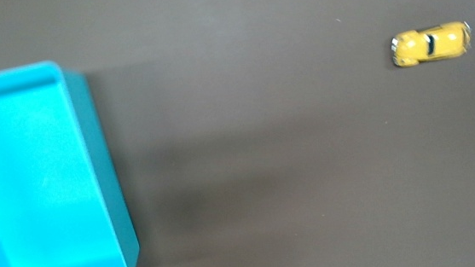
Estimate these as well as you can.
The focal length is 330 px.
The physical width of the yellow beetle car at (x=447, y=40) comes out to 46 millimetres.
